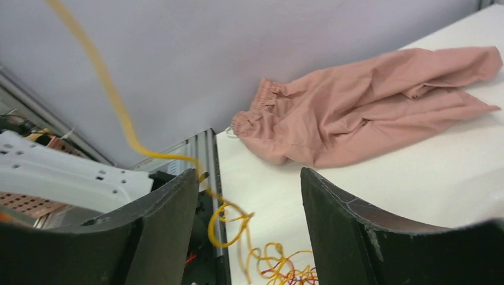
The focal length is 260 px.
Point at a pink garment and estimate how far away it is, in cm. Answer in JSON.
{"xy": [364, 107], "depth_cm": 49.3}
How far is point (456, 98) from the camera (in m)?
0.41
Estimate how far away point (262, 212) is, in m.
0.45
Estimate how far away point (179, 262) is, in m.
0.11
